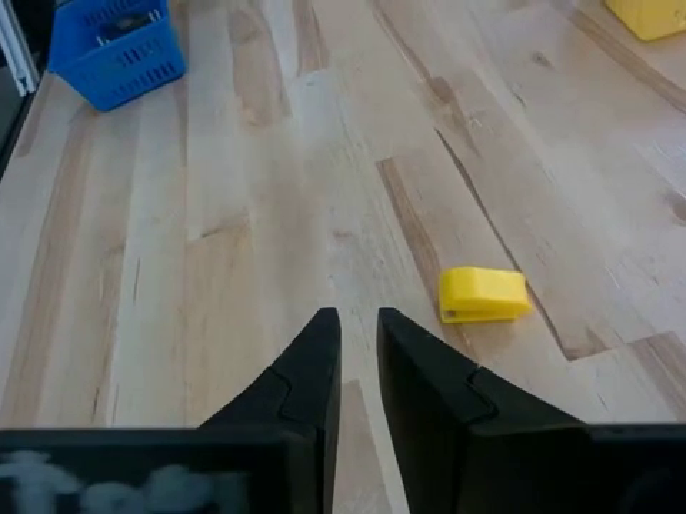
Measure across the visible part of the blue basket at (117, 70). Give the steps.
Real size: about 11.9 cm
Edges: (50, 55), (180, 55)
Size in the image = 180 - 50 = 130 px
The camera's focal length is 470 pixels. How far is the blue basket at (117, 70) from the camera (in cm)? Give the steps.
Depth = focal length * real size / size in the image = 470 * 11.9 / 130 = 43.0 cm
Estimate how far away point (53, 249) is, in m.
0.34
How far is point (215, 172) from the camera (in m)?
0.34
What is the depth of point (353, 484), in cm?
18.8
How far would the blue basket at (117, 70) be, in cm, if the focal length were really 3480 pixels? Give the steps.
Depth = focal length * real size / size in the image = 3480 * 11.9 / 130 = 318.6 cm
